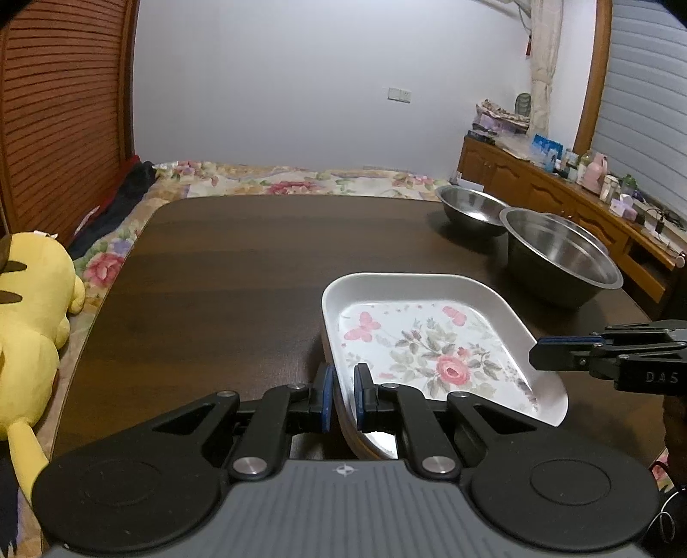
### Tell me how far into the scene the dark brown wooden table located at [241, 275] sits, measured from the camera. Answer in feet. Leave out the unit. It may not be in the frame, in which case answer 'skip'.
0.9

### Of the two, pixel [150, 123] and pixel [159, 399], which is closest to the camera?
pixel [159, 399]

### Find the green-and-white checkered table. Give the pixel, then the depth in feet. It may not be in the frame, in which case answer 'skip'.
skip

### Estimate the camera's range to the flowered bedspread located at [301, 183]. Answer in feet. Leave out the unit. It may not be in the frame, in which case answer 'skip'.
4.0

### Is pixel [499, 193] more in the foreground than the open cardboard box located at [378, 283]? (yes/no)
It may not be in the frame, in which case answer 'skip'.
skip

